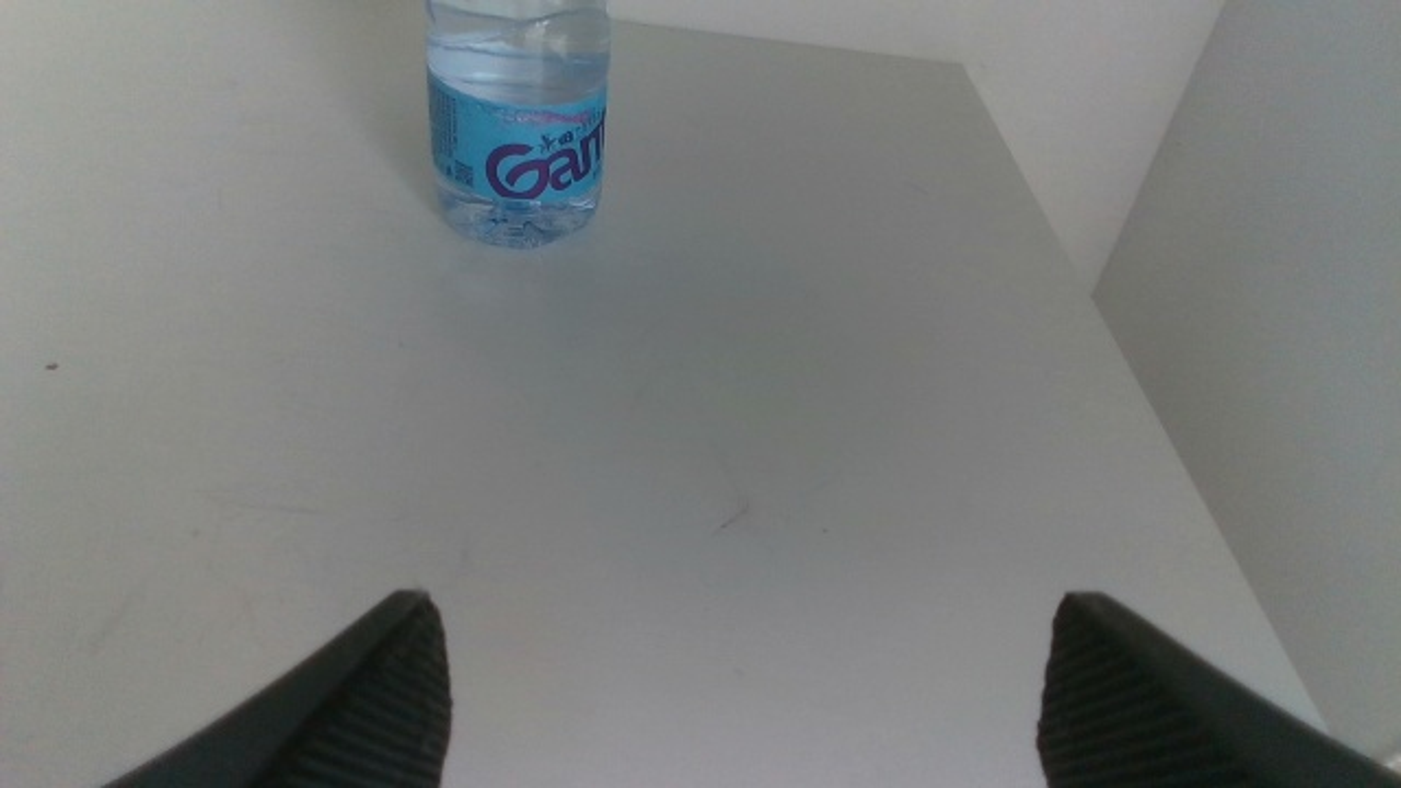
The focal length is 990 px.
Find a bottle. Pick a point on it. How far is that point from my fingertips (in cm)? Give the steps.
Where the fingertips would meet: pixel (747, 666), depth ≈ 11.9 cm
Bottle: pixel (517, 51), depth ≈ 34.1 cm
Ahead = object depth - fingertip depth = 34.1 - 11.9 = 22.2 cm
Right of the fingertips ≈ -6.5 cm
Down from the fingertips ≈ -15.2 cm
Distance = √(ahead² + right² + down²) = √(22.2² + (-6.5)² + (-15.2)²) = 27.7 cm
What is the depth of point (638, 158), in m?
0.469
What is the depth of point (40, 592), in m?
0.244
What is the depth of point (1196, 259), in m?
0.596
